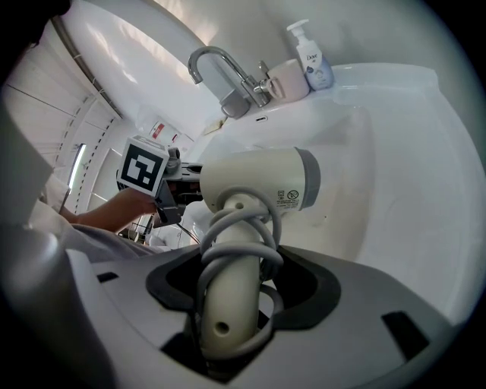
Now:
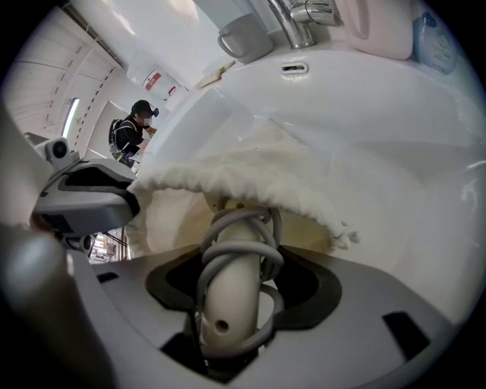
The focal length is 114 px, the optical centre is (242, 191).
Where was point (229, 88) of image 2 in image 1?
[229, 134]
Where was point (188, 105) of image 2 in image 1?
[202, 147]
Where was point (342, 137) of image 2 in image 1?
[294, 145]
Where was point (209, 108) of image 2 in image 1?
[217, 148]
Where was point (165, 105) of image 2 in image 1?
hidden
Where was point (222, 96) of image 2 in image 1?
[224, 139]
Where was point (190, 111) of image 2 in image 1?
[206, 151]
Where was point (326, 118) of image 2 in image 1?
[283, 139]
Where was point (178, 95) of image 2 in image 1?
[180, 141]
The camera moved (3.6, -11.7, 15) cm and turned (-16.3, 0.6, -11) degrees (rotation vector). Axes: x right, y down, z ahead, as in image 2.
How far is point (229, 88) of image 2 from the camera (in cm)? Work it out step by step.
In image 1: (229, 134)
Lens distortion: too large to triangulate
Depth by eye ≈ 26.4 cm
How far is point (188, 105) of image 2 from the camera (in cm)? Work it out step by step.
In image 1: (202, 147)
Lens distortion: too large to triangulate
Depth by eye ≈ 33.5 cm
